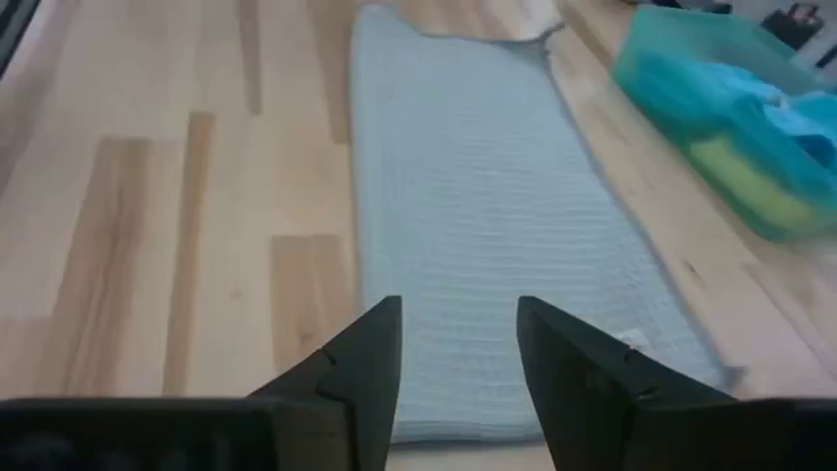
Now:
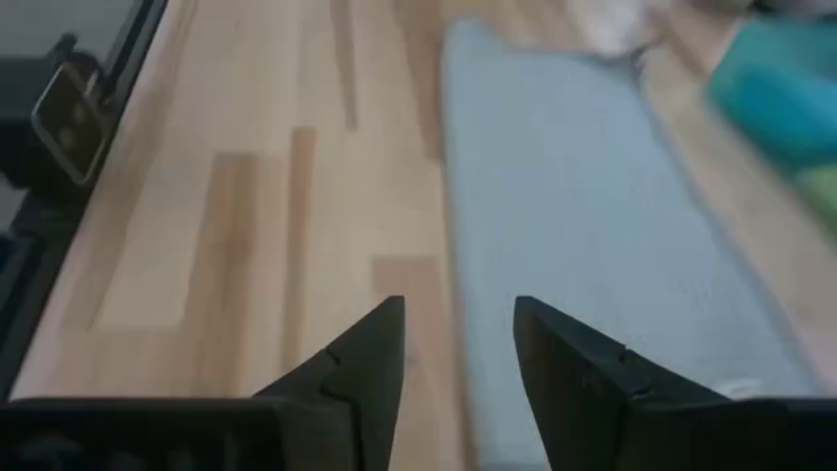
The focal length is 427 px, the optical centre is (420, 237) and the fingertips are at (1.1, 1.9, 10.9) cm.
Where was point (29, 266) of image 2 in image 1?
out of view
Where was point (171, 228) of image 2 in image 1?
[45, 215]
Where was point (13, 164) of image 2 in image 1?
out of view
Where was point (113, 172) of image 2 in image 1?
out of view
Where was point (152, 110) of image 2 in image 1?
[27, 95]
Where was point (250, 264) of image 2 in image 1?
[136, 248]
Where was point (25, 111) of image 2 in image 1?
out of view
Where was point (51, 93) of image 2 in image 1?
out of view
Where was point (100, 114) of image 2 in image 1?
out of view
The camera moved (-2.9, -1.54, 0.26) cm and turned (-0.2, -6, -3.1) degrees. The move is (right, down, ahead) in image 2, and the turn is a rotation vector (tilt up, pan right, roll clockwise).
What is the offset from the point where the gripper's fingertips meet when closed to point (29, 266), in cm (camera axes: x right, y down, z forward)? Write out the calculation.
Match in image 1: out of view, so can't triangulate
Depth by eye ≈ 18.9 cm
Right of the camera ≈ -17.6 cm
Down from the camera ≈ 1.3 cm
From the fingertips = (right, down, depth) − fingertips = (-17.6, 1.3, 18.9) − (1.1, 1.9, 10.9) = (-18.7, -0.6, 8.0) cm
Between the fingers? no
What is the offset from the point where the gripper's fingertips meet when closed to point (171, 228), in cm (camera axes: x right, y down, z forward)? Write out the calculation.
Match in image 1: (45, 215)
Lens distortion: small
With the camera's turn undone = (45, 215) rotated by (0.2, 6, 3.1) degrees = (119, 198)
Disparity in x = 119 − 171 = -52 px
Pixels from centre = 119 − 420 = -301 px
Depth = (focal length × move right − pixels from centre × move ahead) / disparity = (427 × (-2.9) − (-301) × 0.26) / (-52) = (-1238.3 − (-78.26)) / (-52) = -1160.04 / (-52) = 22.3 cm
Right of the camera = (x − centre x) × depth / focal length = (171 − 420) × 22.3 / 427 = -13.0 cm
Down from the camera = (y − centre y) × depth / focal length = (228 − 237) × 22.3 / 427 = -0.5 cm
From the fingertips = (right, down, depth) − fingertips = (-13.0, -0.5, 22.3) − (1.1, 1.9, 10.9) = (-14.1, -2.4, 11.4) cm
Between the fingers? no
